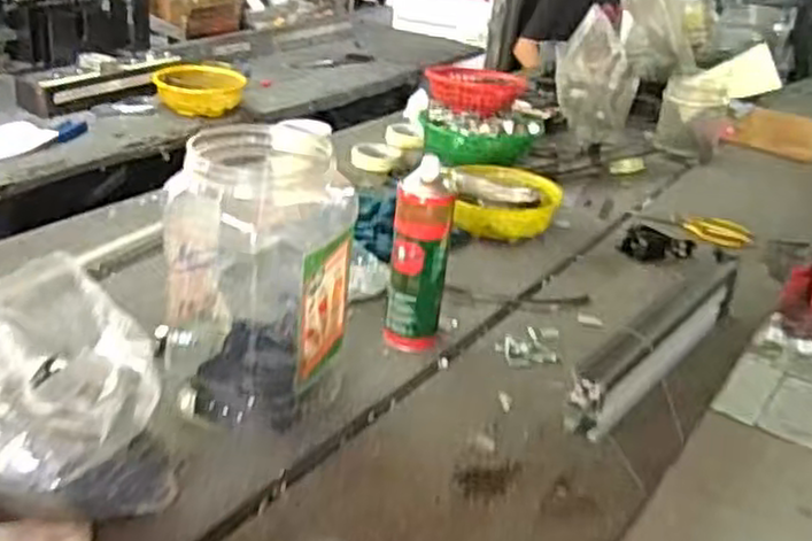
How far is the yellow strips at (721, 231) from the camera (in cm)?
142.3
